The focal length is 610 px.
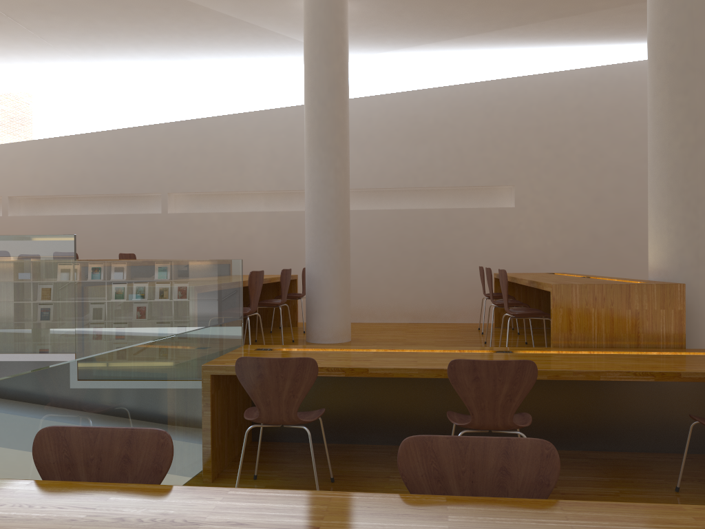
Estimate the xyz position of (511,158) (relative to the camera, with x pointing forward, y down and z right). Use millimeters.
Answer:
(7262, -1265, 1887)

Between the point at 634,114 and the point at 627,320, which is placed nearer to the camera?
the point at 627,320

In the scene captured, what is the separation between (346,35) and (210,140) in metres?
2.70

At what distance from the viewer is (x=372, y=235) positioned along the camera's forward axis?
746 cm

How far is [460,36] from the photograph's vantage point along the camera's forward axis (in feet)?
22.0

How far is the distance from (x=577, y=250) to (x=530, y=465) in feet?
20.2

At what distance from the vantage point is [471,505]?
1.31 meters

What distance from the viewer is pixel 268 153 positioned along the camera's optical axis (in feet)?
25.0

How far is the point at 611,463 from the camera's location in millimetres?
3384

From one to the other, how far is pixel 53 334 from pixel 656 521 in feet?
12.2

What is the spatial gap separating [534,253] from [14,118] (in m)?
6.98

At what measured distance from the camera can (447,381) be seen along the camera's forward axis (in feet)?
12.1

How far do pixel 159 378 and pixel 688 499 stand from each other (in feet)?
8.36

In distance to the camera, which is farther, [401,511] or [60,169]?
[60,169]

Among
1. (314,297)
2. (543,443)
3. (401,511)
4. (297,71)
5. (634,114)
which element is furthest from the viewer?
(297,71)

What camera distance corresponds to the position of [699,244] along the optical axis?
3.97m

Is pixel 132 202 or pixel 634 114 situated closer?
pixel 634 114

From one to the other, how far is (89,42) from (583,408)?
6.53m

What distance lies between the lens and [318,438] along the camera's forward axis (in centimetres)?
379

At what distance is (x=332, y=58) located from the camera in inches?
221

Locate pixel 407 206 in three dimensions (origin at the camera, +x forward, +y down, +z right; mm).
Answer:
(7629, -727, 693)

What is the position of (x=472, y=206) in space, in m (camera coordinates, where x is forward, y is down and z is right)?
(7.53, -0.72, 1.48)

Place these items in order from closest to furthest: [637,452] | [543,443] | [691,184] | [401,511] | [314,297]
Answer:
[401,511], [543,443], [637,452], [691,184], [314,297]
